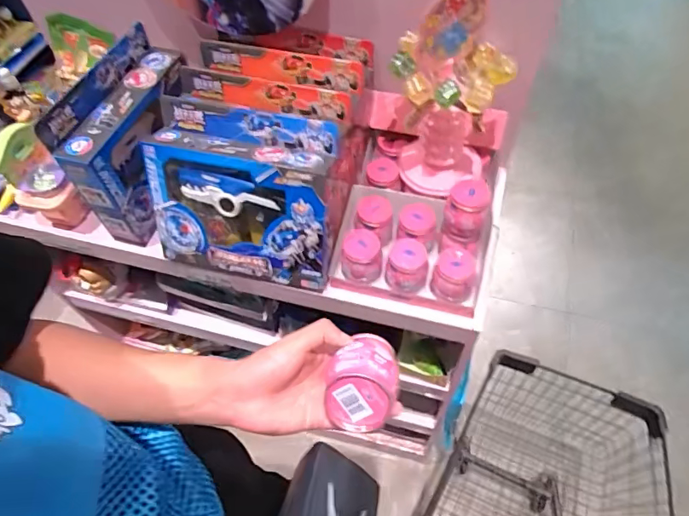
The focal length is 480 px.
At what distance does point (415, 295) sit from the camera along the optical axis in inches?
29.06

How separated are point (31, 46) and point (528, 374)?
2.426 metres

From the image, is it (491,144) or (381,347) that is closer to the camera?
(381,347)

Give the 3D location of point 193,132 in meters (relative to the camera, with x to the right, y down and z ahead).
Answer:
(-0.220, -0.184, 0.712)

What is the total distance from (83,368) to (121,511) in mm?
139

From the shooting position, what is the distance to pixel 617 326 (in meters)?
1.738

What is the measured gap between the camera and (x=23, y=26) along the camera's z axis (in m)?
2.148

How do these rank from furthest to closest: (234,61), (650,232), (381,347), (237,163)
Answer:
(650,232) → (234,61) → (237,163) → (381,347)

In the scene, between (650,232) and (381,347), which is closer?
(381,347)

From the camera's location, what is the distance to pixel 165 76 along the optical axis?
785mm

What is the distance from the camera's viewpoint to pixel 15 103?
866 mm

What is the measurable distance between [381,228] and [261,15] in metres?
0.372

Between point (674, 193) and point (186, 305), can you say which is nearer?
point (186, 305)

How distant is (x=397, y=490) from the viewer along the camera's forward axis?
1469mm

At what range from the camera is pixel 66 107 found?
0.699 metres

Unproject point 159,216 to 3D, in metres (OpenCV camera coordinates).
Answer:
(-0.285, -0.064, 0.752)

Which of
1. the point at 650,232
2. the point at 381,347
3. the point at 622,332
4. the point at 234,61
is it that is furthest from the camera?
the point at 650,232

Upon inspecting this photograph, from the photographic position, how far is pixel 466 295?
0.711 meters

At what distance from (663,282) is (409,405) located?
1.303 m

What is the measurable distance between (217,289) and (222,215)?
25.6 cm

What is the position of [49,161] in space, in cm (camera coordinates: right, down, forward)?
(-49.3, -16.2, 82.7)

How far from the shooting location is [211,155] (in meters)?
0.665

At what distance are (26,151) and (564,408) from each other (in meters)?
1.118
